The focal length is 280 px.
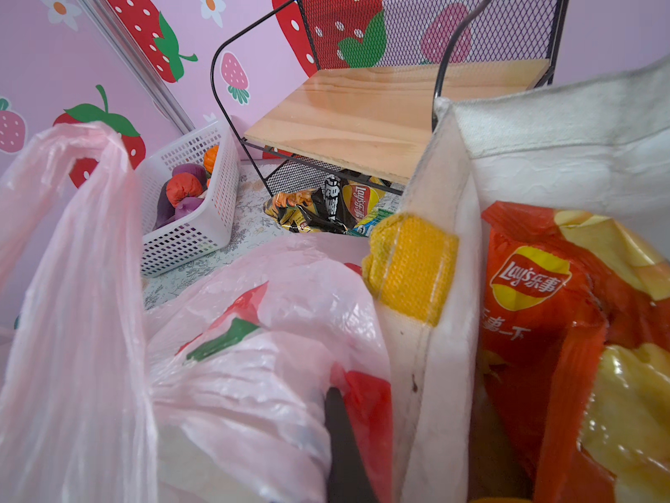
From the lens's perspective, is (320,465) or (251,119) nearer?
(320,465)

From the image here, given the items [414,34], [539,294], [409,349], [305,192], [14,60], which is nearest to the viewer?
[409,349]

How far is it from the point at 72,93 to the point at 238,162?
0.341 meters

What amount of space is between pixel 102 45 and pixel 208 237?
1.614 ft

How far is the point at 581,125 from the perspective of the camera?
4.67 inches

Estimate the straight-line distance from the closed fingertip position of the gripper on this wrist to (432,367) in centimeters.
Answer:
4.0

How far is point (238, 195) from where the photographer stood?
0.613 metres

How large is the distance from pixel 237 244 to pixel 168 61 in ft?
1.429

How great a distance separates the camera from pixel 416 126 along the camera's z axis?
0.231 metres

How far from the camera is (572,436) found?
11.0 centimetres

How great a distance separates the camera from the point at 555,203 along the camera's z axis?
14.5 centimetres

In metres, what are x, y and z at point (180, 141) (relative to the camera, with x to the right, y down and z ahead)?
(-0.373, -0.249, 0.660)

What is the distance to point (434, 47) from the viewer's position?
0.377 meters

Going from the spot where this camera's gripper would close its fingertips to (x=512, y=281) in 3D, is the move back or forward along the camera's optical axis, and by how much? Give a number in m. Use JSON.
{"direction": "forward", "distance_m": 0.052}

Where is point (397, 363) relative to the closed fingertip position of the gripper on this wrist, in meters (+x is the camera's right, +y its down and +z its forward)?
(0.025, -0.014, 0.001)

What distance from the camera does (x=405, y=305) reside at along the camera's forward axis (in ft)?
0.333

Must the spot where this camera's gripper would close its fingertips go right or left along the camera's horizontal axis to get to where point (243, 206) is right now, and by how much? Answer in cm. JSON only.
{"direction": "left", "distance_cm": 18.9}

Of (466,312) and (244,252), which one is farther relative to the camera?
(244,252)

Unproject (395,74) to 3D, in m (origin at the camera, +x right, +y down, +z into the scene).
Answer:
(0.065, -0.179, 0.303)

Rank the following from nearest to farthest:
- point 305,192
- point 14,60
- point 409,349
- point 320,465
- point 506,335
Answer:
point 320,465
point 409,349
point 506,335
point 305,192
point 14,60

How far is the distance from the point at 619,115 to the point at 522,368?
136 millimetres

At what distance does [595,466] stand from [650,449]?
0.018 meters

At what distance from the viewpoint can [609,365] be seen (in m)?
0.115

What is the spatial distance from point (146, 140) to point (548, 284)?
823mm

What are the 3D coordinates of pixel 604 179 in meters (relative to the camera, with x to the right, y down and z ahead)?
(0.123, -0.031, 0.132)

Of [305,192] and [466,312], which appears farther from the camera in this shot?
[305,192]

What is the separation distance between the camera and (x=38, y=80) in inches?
19.85
